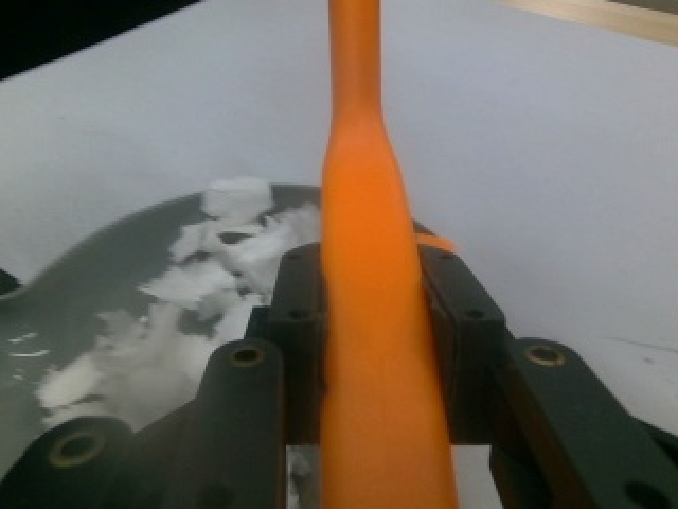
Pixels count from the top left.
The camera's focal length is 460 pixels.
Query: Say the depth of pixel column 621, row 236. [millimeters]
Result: 200 millimeters
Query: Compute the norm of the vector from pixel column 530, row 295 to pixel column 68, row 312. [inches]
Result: 6.9 inches
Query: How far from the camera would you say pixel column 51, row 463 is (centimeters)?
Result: 5.3 centimeters
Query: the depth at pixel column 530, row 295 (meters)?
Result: 0.183 meters
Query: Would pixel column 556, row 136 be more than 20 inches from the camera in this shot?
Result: no
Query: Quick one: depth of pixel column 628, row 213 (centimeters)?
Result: 20.9 centimeters
